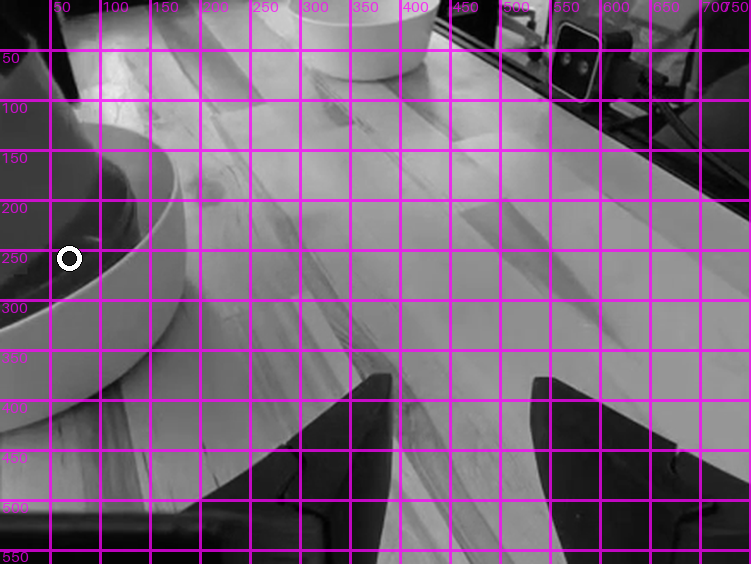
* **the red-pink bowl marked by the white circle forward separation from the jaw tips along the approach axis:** 96 mm
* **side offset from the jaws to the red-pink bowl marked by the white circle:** Left 135 mm
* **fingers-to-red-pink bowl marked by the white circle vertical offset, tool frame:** Up 7 mm
